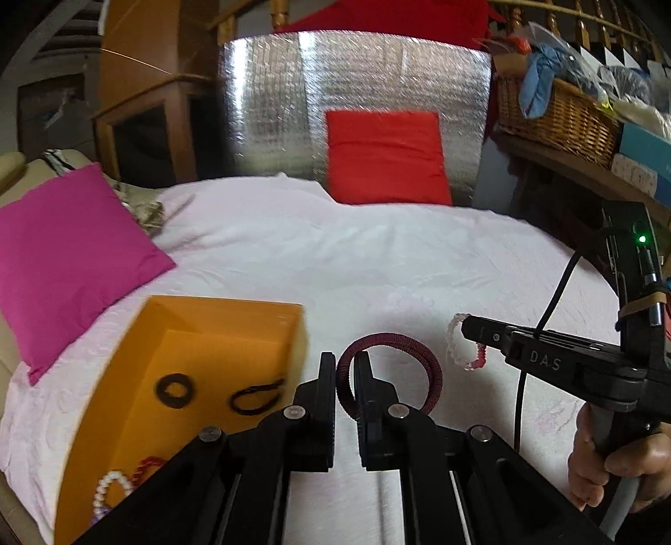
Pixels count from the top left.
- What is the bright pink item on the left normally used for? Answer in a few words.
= Resting or leaning on
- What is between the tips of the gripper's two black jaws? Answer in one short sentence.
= A dark red ring-shaped band is between the jaw tips.
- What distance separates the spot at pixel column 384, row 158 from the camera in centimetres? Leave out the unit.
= 80.3
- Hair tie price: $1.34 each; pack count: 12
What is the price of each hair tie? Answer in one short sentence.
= Each hair tie costs $1.34.
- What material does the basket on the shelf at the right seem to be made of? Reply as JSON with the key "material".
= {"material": "wicker"}
